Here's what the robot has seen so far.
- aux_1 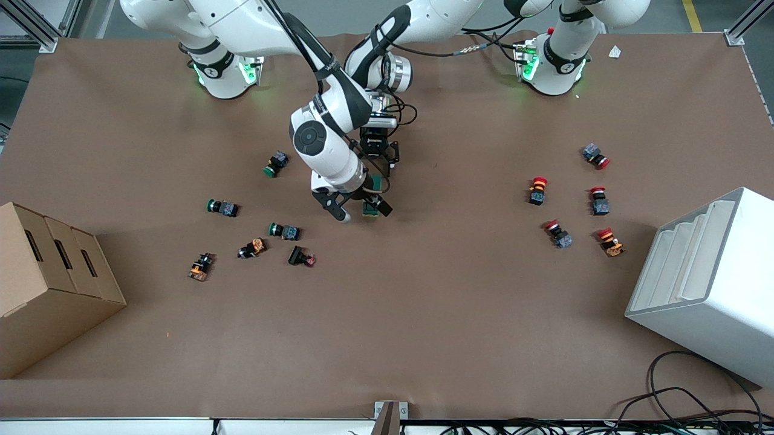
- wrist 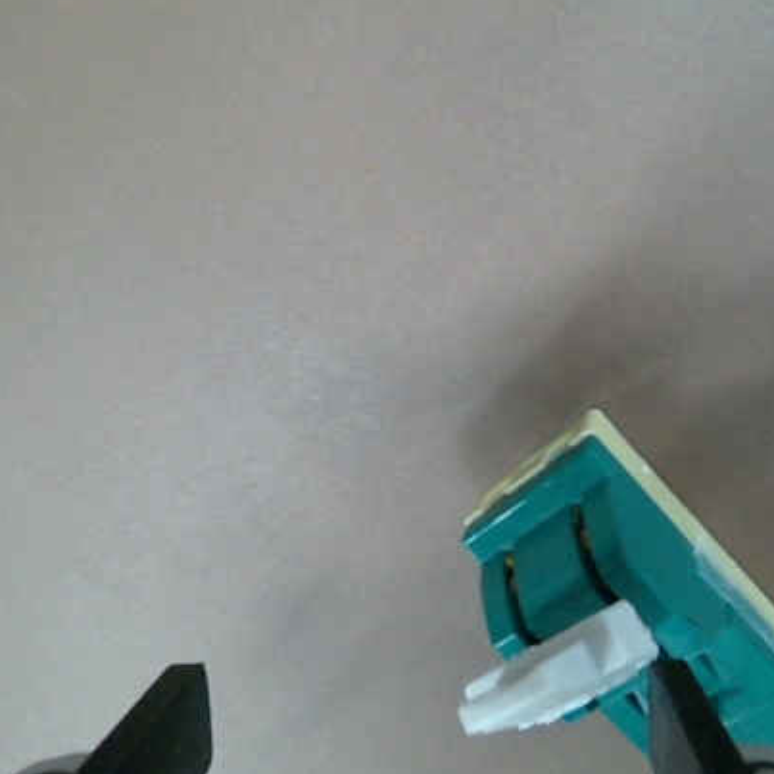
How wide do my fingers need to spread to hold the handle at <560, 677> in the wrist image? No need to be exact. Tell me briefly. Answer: Probably around 14 mm.
